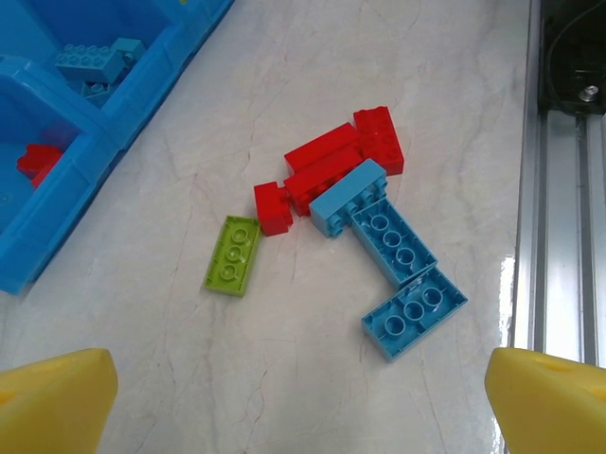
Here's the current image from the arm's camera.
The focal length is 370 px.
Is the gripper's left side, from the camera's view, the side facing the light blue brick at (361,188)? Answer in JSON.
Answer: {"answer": "no"}
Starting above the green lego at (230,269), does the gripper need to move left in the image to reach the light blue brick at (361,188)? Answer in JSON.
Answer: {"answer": "no"}
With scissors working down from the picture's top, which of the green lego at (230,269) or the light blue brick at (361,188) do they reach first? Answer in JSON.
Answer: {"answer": "the light blue brick"}
